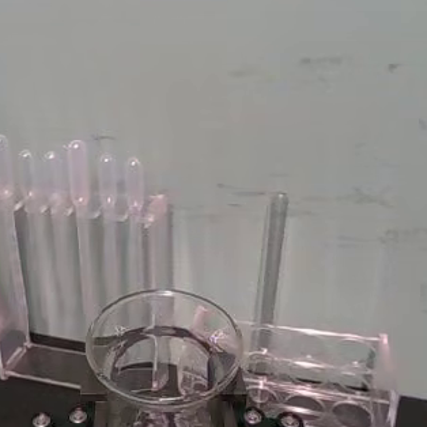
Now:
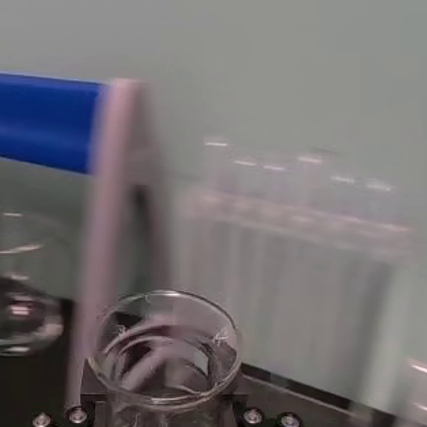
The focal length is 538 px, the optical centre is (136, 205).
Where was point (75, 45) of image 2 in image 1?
out of view
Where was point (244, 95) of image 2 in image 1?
[27, 94]
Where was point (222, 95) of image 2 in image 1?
[8, 96]
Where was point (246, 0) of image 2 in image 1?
[14, 8]
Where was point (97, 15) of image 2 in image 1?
out of view
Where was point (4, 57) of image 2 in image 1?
out of view
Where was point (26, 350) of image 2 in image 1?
out of view
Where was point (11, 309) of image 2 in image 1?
out of view
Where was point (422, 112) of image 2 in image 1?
[170, 96]
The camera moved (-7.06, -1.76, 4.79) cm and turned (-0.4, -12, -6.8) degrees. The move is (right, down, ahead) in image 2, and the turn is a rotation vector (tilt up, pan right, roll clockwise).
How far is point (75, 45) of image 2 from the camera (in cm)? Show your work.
Same point in image 1: out of view, so can't triangulate
Estimated depth ≈ 50.1 cm
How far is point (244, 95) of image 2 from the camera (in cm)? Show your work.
Same point in image 1: (27, 94)
Lens distortion: small
Corrected for the turn = (27, 94) rotated by (0.4, 12, 6.8) degrees = (155, 87)
Disparity in x = 155 - 244 = -89 px
Pixels from centre = 155 - 136 = 19 px
Depth = (focal length × move right - pixels from centre × move ahead) / disparity = (538 × (-7.06) - 19 × 4.79) / (-89) = (-3798.28 - 91.01) / (-89) = -3889.29 / (-89) = 43.7 cm
